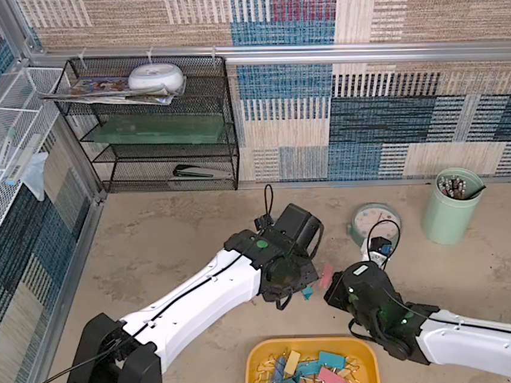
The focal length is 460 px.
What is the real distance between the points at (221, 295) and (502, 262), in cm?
77.2
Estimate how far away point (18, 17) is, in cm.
89.1
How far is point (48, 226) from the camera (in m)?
1.05
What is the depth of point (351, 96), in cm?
107.2
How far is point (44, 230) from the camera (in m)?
1.02
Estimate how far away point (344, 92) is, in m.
1.06
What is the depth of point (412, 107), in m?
1.10
